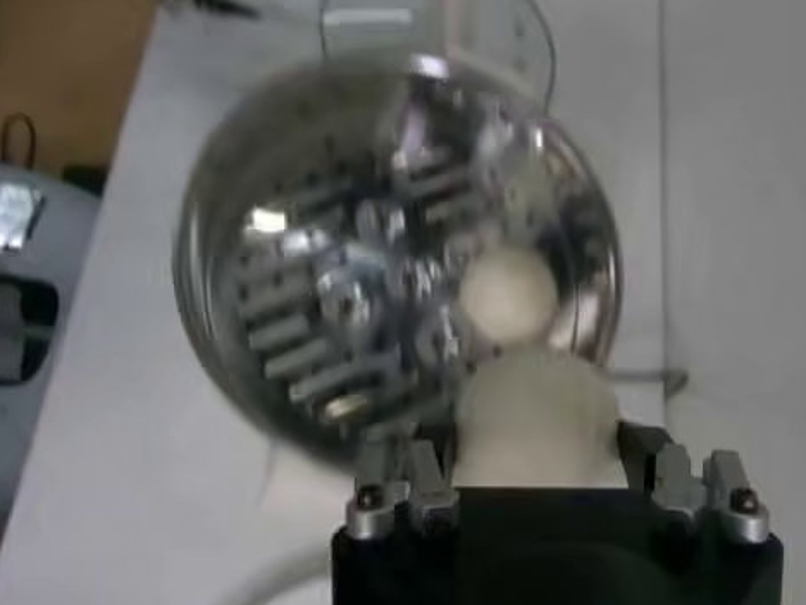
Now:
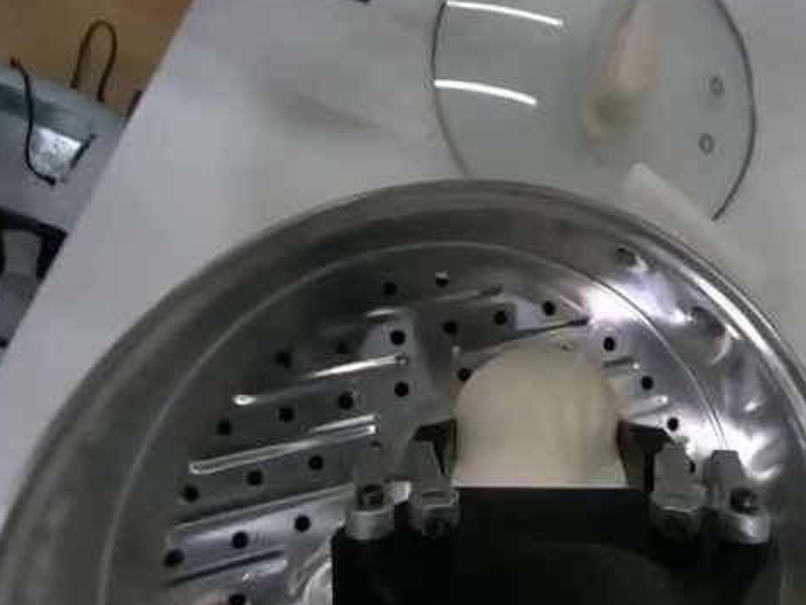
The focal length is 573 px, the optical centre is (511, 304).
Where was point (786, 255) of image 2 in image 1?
[596, 130]
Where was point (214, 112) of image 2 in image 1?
[178, 104]
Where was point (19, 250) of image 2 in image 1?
[5, 300]
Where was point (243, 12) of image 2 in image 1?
[181, 36]
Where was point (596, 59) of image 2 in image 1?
[433, 25]
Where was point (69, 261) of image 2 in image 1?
[103, 215]
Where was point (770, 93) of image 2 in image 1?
[560, 27]
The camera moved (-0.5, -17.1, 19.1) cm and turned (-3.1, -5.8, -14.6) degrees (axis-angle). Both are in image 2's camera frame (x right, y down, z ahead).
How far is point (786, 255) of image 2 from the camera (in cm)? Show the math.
Match in image 1: (596, 130)
Lens distortion: small
With the camera's turn undone = (596, 130) rotated by (3.1, 5.8, 14.6) degrees = (705, 127)
Disparity in y = 127 - 255 = -128 px
Pixels from centre = 127 - 304 = -177 px
Depth = (focal length * move down - pixels from centre * move ahead) / disparity = (573 * (-17.1) - (-177) * 19.1) / (-128) = (-9798.3 - (-3380.7)) / (-128) = -6417.6 / (-128) = 50.1 cm
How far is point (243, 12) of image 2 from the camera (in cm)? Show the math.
Match in image 1: (181, 36)
Lens distortion: small
With the camera's turn undone = (181, 36) rotated by (3.1, 5.8, 14.6) degrees = (324, -56)
Disparity in x = 324 - 243 = 81 px
Pixels from centre = 324 - 511 = -187 px
Depth = (focal length * move right - pixels from centre * move ahead) / disparity = (573 * (-0.5) - (-187) * 19.1) / 81 = (-286.5 - (-3571.7)) / 81 = 3285.2 / 81 = 40.6 cm
